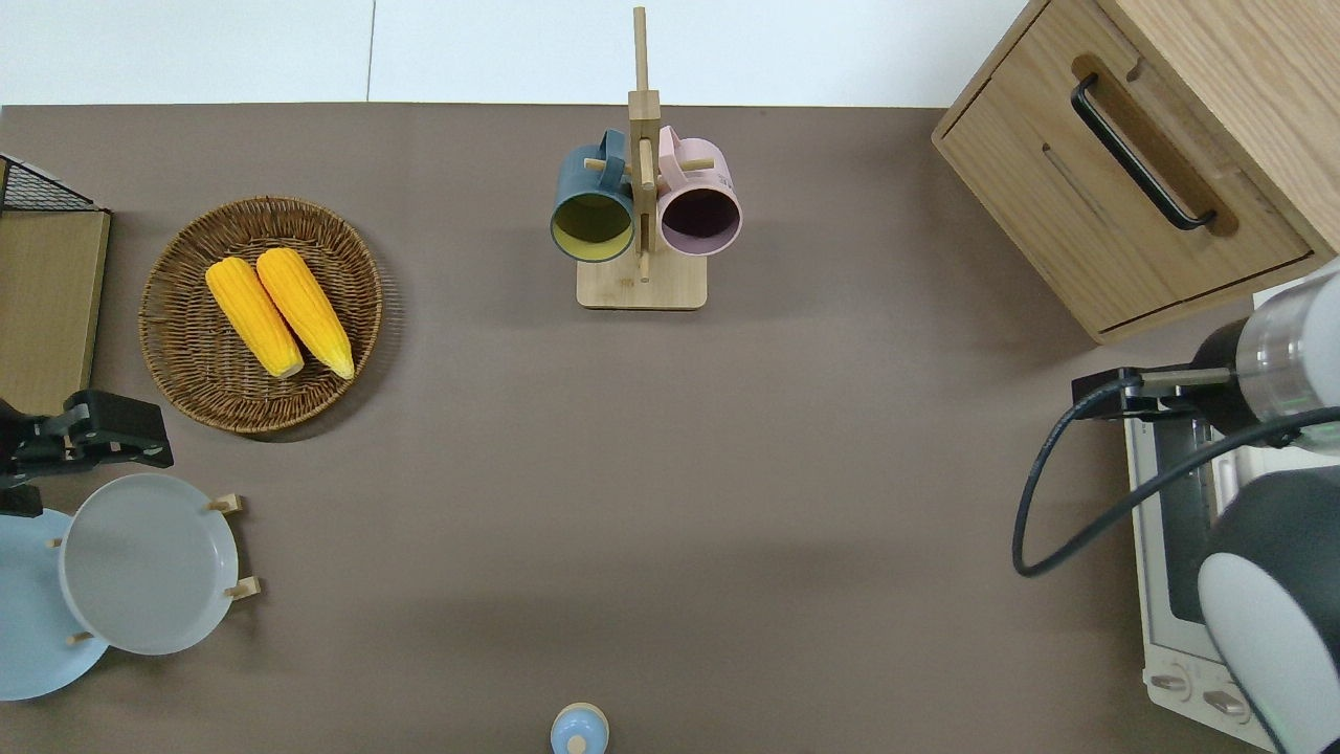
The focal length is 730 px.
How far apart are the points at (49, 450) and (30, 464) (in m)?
0.015
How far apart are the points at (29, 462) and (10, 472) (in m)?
0.010
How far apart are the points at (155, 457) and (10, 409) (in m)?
0.102
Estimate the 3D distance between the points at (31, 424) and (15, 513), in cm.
11.9
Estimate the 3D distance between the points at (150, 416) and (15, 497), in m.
0.118
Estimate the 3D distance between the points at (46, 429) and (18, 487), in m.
0.117
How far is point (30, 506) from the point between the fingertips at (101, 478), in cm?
4.3
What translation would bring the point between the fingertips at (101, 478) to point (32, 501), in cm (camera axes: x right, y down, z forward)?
-4.0, 1.5, -1.0
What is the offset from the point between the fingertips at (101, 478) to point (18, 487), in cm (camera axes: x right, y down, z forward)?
-4.2, 0.4, -1.9
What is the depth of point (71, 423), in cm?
42.7
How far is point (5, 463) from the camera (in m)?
0.401
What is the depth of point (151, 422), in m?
0.476
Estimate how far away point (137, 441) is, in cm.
46.2
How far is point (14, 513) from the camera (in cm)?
48.9
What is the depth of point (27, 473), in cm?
42.8
